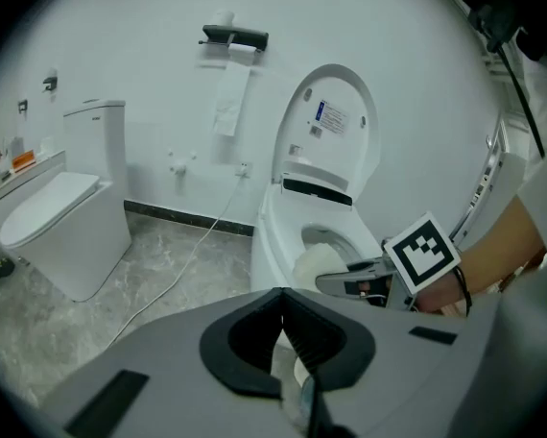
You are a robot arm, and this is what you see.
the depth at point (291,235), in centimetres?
35.3 cm
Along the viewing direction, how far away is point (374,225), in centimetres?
100.3 cm
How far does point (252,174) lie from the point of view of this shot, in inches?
29.7 in
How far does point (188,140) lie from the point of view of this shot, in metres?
0.638 m
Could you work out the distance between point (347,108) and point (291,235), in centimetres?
56.8 cm
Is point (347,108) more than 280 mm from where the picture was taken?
Yes
